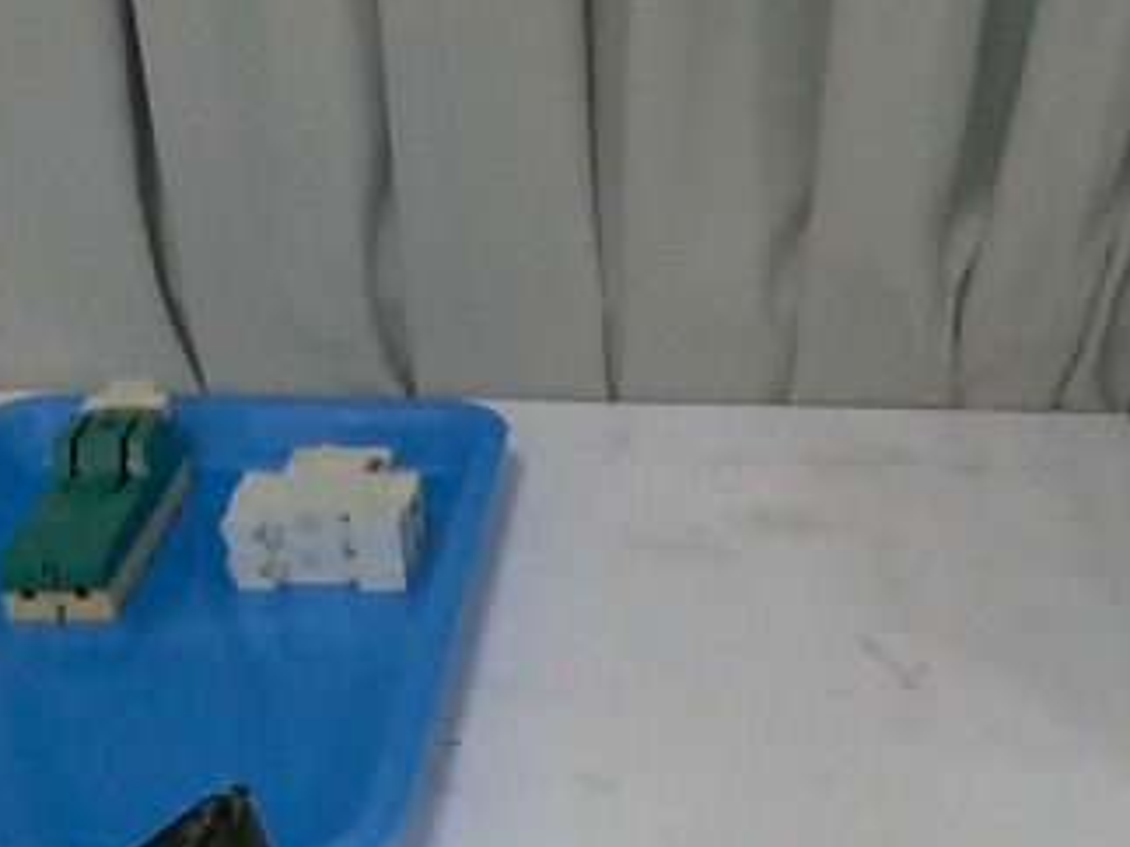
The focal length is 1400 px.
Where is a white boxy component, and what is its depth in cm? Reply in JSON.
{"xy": [327, 526], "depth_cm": 58.9}
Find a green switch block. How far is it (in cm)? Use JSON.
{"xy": [96, 512], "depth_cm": 60.3}
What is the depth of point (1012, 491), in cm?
67.8
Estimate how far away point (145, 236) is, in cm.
70.2
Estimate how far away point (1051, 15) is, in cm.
62.3
